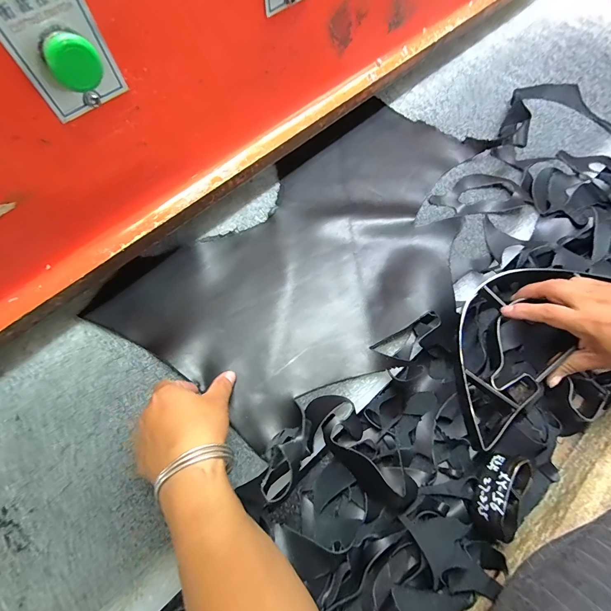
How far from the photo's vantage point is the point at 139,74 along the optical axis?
0.901 feet

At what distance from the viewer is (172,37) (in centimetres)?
27.3

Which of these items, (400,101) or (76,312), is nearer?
(76,312)

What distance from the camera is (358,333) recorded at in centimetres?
39.4

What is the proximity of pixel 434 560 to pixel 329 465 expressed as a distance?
0.129 m

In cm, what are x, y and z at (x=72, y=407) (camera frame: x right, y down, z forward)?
(-25.8, 11.4, 36.2)

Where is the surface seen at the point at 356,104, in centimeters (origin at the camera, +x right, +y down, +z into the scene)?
(7.4, -29.4, 47.5)

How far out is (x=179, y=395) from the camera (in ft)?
0.971

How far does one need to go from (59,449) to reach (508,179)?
2.220 feet

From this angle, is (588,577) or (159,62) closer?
(588,577)

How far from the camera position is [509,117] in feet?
1.642

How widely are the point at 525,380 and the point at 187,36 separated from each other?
46.6 cm

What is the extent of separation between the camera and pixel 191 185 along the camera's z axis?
39.4 cm

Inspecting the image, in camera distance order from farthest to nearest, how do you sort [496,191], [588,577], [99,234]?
[496,191] → [99,234] → [588,577]

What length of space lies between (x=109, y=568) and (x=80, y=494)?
2.90 inches

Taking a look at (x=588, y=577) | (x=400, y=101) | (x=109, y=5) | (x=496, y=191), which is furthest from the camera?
(x=400, y=101)

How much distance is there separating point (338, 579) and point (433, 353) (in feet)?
0.828

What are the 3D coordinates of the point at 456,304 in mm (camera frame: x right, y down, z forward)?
(189, -1, 410)

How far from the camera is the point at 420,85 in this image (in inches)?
22.26

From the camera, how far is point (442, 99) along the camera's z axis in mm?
554

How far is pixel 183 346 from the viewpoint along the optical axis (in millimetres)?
387

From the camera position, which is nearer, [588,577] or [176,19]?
[588,577]

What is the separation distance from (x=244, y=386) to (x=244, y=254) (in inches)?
6.74
